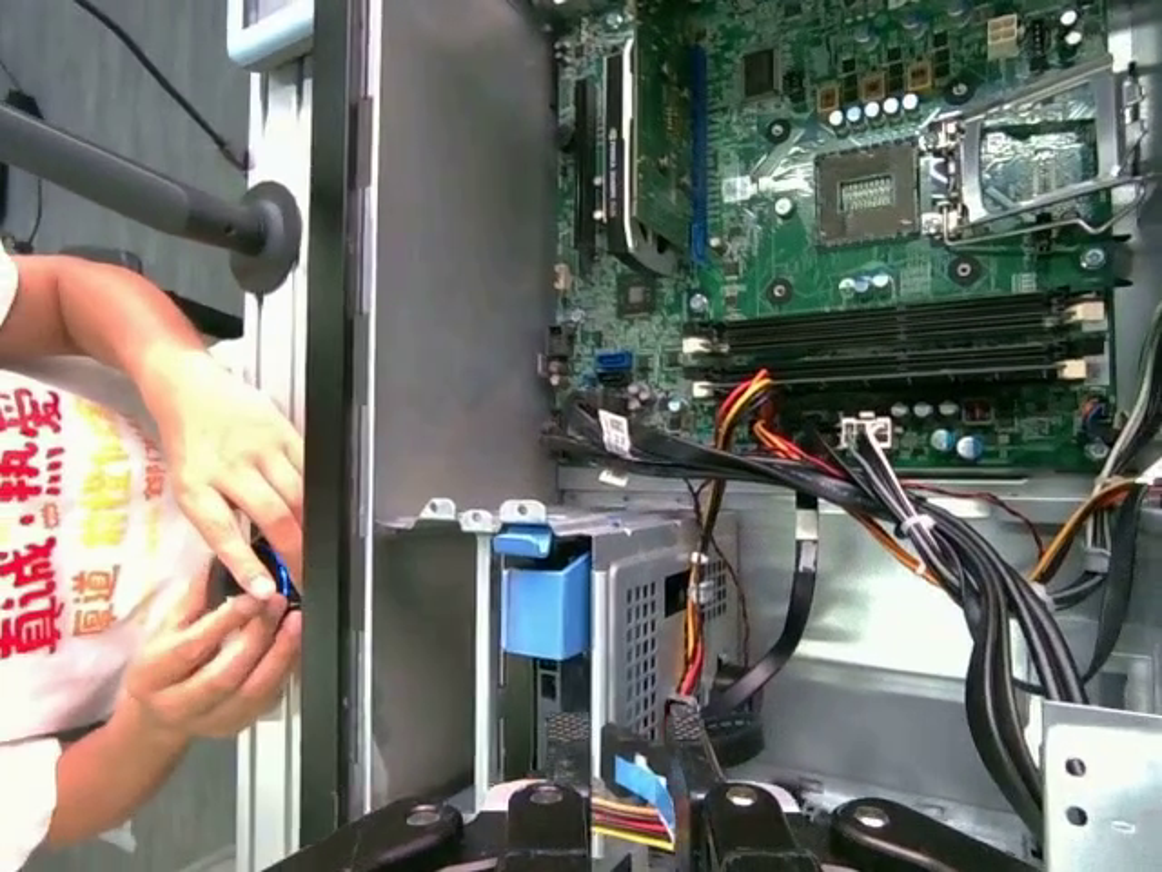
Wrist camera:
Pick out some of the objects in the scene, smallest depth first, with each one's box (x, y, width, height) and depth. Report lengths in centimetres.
- black cable bundle: [545, 396, 543, 436], 21.7 cm
- open metal computer case: [300, 0, 862, 868], 30.2 cm
- green computer motherboard: [545, 0, 572, 474], 33.5 cm

